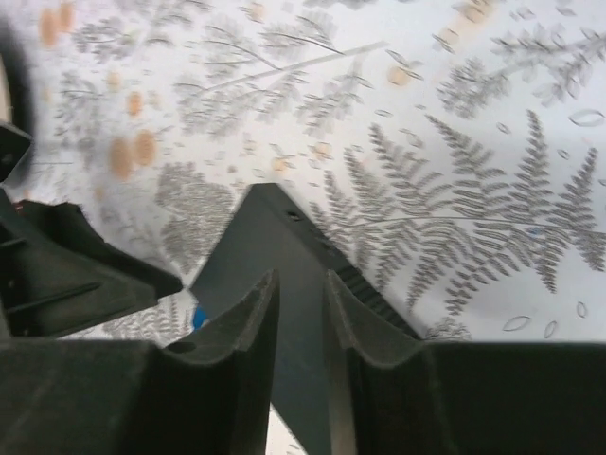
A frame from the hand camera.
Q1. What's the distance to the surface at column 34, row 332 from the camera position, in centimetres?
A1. About 22.3 centimetres.

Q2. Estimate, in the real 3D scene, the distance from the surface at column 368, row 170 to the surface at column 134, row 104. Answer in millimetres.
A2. Close to 224 millimetres.

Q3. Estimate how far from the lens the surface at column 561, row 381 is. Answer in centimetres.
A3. Depth: 3.2 centimetres.

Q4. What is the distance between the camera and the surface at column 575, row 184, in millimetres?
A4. The surface at column 575, row 184 sits about 150 millimetres away.

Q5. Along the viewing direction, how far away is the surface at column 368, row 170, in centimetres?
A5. Maybe 20.0 centimetres.

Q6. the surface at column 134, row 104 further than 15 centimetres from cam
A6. yes

